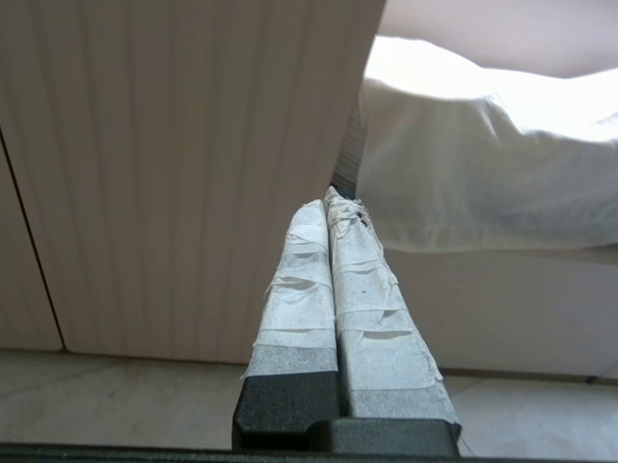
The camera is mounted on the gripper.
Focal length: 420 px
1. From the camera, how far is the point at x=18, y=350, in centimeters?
82.1 cm.
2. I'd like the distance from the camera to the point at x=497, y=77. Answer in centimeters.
73.6 cm.
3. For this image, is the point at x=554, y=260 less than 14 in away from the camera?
No.
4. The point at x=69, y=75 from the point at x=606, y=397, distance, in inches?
52.3 in.
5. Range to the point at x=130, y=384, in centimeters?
82.6 cm.
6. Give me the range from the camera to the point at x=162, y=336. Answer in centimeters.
79.3 cm.
